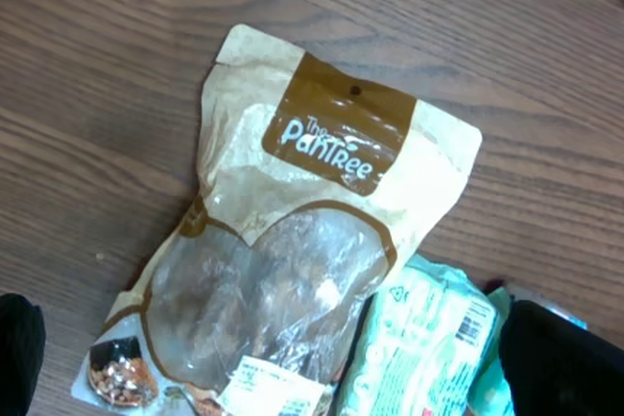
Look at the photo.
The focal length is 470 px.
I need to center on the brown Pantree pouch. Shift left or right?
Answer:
right
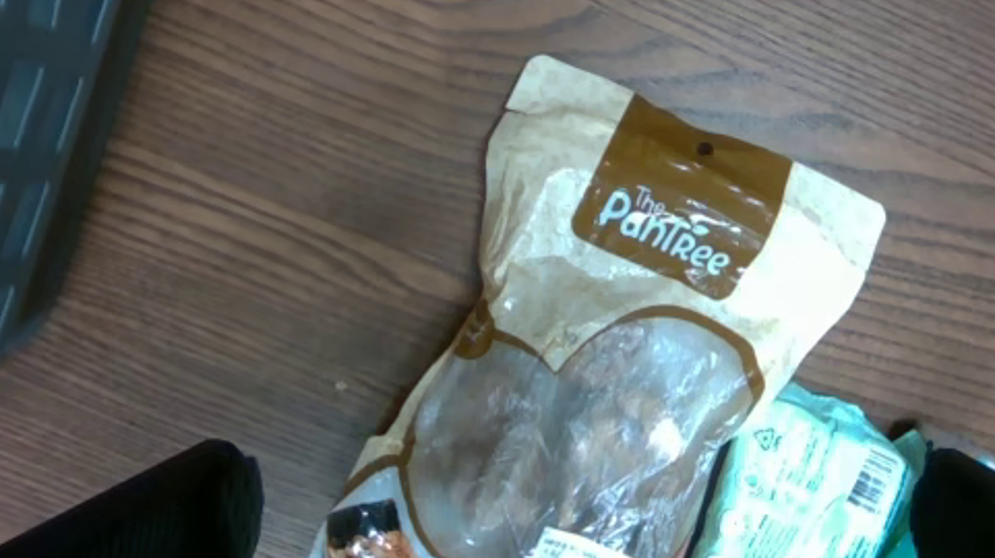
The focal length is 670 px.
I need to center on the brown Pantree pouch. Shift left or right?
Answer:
right
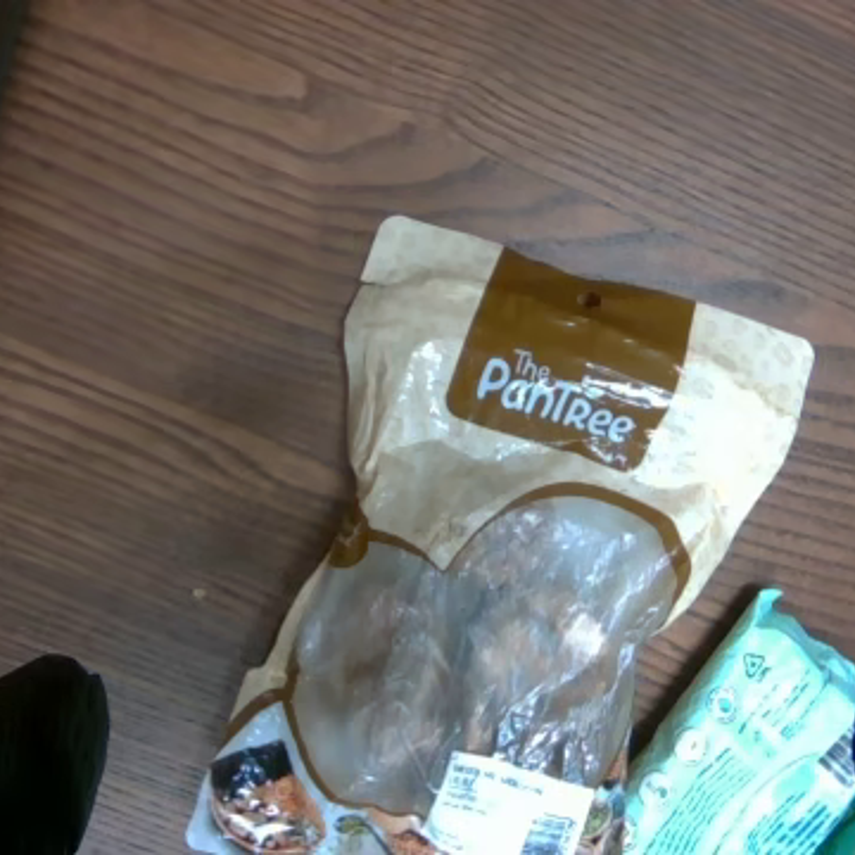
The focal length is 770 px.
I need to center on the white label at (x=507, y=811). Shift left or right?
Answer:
right
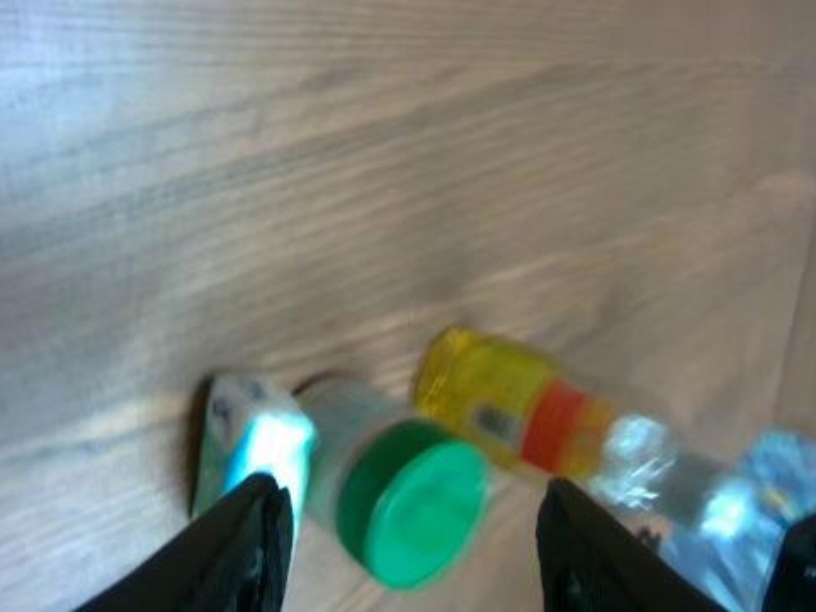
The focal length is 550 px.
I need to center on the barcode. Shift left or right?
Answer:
right
